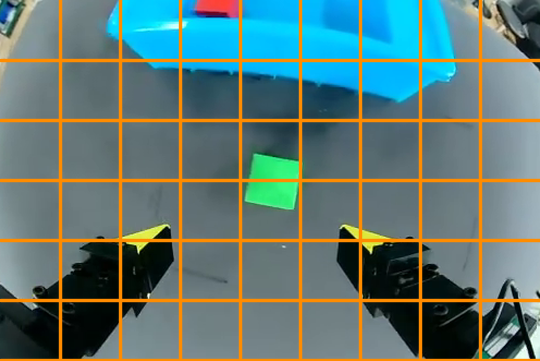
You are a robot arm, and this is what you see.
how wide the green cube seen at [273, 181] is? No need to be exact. 3 centimeters.
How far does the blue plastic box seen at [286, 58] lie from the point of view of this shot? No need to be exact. 14 centimeters.
